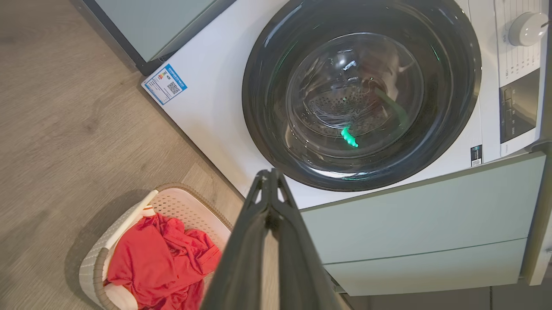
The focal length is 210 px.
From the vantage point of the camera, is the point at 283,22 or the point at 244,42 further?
the point at 244,42

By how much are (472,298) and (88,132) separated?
5.653ft

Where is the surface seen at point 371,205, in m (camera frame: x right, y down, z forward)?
(0.314, 0.184, 0.692)

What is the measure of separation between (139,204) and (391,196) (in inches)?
26.04

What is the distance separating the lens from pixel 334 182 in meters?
0.58

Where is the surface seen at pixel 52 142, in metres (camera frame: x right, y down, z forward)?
(-0.426, -0.013, 0.384)

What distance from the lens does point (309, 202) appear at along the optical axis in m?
0.71

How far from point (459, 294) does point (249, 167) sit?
4.286 feet

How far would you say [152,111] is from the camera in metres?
0.59

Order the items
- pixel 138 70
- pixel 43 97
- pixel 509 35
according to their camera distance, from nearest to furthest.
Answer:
pixel 509 35
pixel 43 97
pixel 138 70

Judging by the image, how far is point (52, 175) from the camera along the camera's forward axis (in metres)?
0.37

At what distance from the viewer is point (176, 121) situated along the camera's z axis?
1.986ft

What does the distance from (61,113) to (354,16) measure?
1.951ft

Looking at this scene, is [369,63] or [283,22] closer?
[283,22]

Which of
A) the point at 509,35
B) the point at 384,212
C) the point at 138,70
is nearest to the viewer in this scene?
the point at 509,35

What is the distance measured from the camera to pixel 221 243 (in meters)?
0.51

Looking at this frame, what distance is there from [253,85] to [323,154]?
0.25m

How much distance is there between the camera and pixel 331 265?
1.02 meters

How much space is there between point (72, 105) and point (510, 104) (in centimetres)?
93.6

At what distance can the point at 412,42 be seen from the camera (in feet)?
1.24

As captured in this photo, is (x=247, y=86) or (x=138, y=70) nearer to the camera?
(x=247, y=86)

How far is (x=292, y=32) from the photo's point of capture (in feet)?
1.28

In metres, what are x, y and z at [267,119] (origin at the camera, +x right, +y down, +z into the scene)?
(-0.020, -0.072, 0.507)
